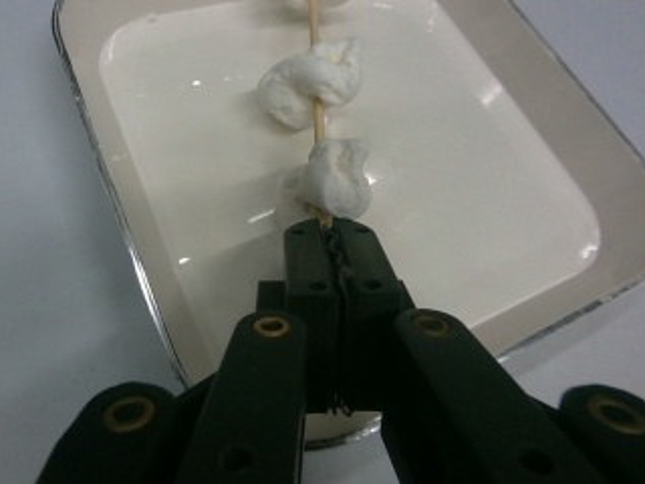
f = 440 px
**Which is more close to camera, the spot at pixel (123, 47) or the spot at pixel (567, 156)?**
spot at pixel (123, 47)

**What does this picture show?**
Your black gripper is at the end of a thin wooden skewer threaded with soft white pieces, over a shallow white tray.

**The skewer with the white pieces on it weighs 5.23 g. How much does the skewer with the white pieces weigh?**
It weighs 5.23 g.

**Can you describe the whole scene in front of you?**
A shallow, glossy white tray with a dark, shiny rim sits on a plain pale surface. A thin wooden stick with puffy white pieces on it runs over the tray toward the top of the view. Your black two-jawed gripper reaches in from the bottom, with its tips at the near end of the stick.

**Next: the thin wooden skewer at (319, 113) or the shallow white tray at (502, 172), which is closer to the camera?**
thin wooden skewer

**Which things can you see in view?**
A white tray, a wooden skewer, white marshmallow-like pieces and your black gripper.

